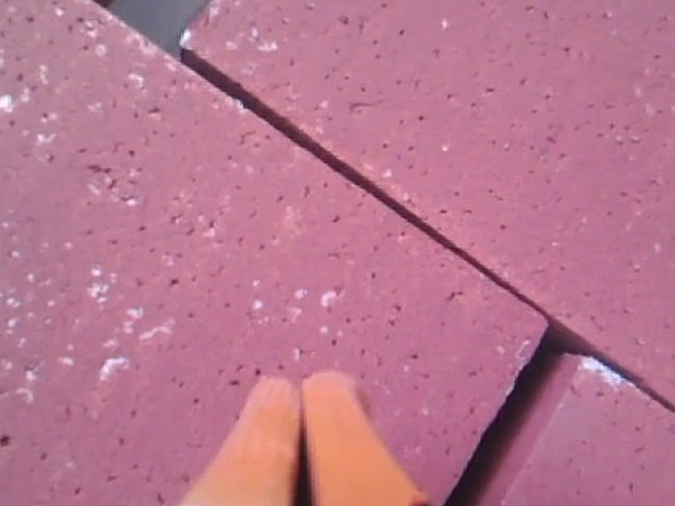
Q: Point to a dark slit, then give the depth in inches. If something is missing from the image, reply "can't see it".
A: column 515, row 427, 7.5 inches
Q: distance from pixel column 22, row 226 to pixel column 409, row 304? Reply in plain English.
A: They're about 3.6 inches apart.
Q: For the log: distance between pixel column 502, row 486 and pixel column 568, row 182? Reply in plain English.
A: They're about 3.0 inches apart.
